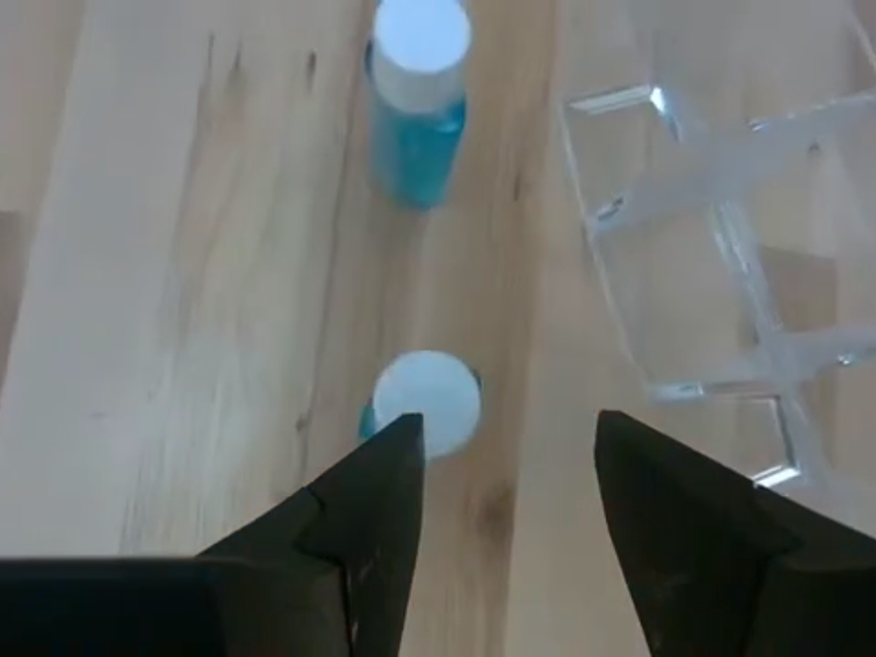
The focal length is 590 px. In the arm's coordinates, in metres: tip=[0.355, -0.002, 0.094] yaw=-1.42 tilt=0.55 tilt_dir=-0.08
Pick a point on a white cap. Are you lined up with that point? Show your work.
White cap: at (433, 64)
Where the gripper would land: (452, 440)
Error right in the image ≈ -0.015 m
Error up in the image ≈ 0.085 m
Image right, in the arm's axes = (cos(yaw), sin(yaw)) = (cos(-1.42), sin(-1.42)) = (0.150, -0.989)
Image up, in the arm's axes = (-sin(yaw), cos(yaw)) = (0.989, 0.150)
Move = error right · image right + error up · image up = -0.015 · (0.150, -0.989) + 0.085 · (0.989, 0.150) = (0.082, 0.028) m
Goal = tip + move = (0.355, -0.002) + (0.082, 0.028) = (0.437, 0.026) m
Length of the move = √(0.082² + 0.028²) = 0.087 m
Lined up (within 0.02 m)? 0.087 ≥ 0.02, so no
